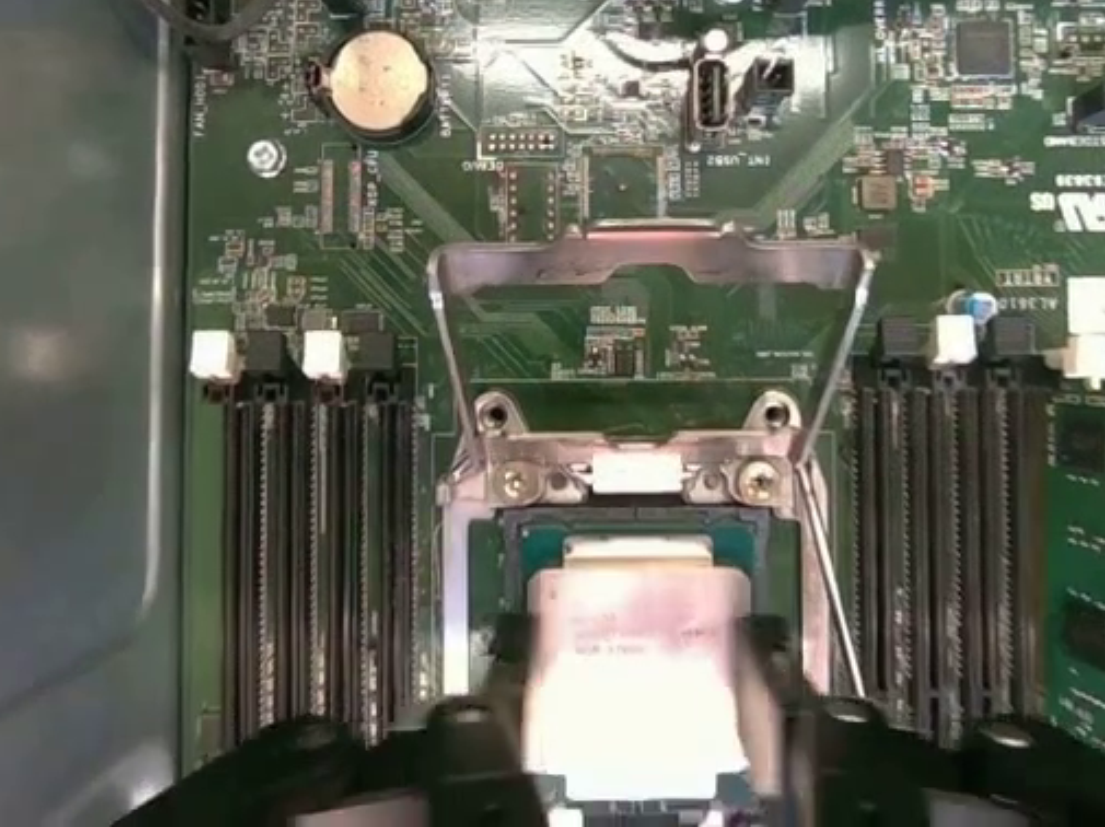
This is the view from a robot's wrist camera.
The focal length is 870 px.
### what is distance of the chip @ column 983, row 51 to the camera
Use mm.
Approximately 175 millimetres

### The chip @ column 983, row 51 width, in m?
Approximately 0.012 metres

